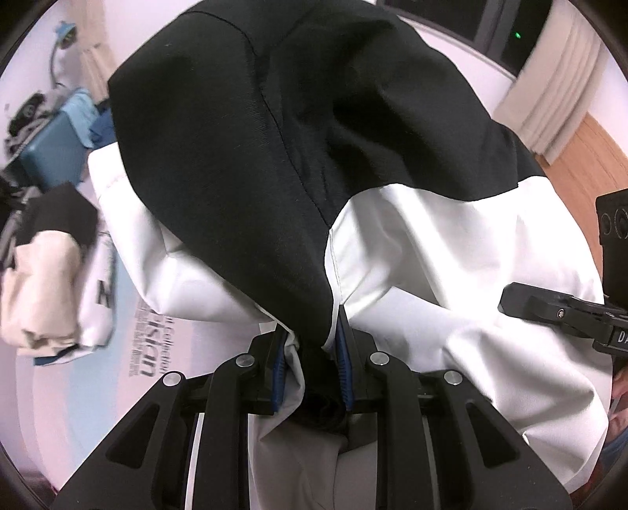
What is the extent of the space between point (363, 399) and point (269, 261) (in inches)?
2.28

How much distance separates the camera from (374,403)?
6.4 cm

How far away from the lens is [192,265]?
0.095 m

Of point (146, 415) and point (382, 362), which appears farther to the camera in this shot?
point (382, 362)

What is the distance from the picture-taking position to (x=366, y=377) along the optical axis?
0.070 metres

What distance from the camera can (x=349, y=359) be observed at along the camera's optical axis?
0.077 meters

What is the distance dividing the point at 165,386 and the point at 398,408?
0.234 feet

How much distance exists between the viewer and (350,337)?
0.287ft

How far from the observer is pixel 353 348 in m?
0.082

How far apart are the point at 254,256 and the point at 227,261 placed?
0.011 meters

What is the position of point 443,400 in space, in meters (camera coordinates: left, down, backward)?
(-0.041, 0.044, -0.057)

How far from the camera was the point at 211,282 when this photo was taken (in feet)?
0.317

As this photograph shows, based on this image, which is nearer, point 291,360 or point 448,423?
point 448,423

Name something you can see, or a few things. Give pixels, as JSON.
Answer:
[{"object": "large black-and-white garment", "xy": [412, 243]}]

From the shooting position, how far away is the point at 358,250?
0.121 metres

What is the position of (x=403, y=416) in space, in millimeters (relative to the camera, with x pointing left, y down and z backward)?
(-25, 43, -51)

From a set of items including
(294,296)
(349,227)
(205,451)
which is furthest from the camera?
(349,227)
